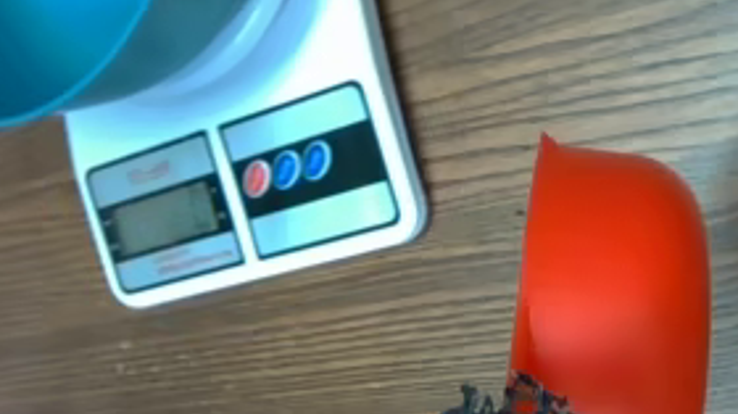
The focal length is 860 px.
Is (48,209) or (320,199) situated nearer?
(320,199)

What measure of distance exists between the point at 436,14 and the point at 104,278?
0.201m

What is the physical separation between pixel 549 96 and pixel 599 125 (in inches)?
0.86

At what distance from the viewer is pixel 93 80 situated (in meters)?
0.273

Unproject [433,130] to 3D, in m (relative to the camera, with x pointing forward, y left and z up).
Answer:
(0.328, -0.025, 0.029)

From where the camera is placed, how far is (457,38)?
320 millimetres

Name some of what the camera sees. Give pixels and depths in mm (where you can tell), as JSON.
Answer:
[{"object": "orange-red scoop", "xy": [612, 307]}, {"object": "white scale", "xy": [275, 162], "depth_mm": 343}]

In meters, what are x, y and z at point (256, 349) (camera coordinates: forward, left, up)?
(0.378, 0.044, -0.058)

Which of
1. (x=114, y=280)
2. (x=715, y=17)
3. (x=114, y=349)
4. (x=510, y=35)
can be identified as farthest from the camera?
(x=114, y=349)

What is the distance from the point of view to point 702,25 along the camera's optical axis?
27.1 cm

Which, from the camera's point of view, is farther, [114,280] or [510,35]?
[114,280]

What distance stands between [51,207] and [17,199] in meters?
0.023

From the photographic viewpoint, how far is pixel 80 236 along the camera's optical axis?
1.403 feet

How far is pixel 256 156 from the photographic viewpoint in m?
0.347

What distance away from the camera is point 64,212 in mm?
432

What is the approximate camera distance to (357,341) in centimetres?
35.2

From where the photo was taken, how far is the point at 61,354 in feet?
1.436

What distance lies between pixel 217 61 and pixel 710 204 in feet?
0.613
